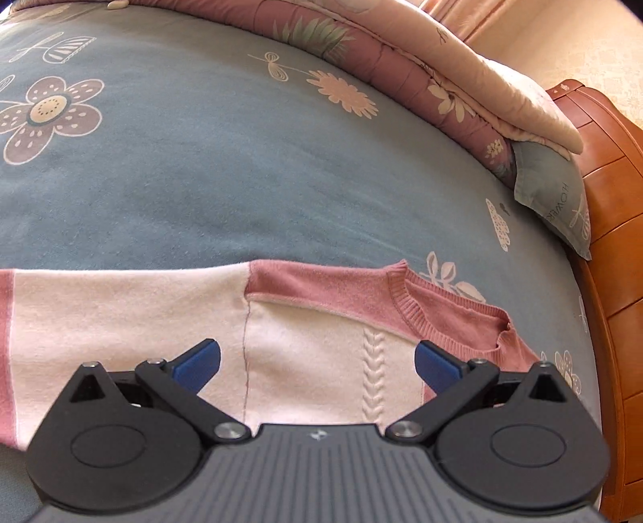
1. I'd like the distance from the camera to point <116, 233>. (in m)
Depth: 0.190 m.
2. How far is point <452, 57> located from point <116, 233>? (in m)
Straight line: 0.712 m.
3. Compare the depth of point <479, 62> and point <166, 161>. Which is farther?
The more distant is point <479, 62>.
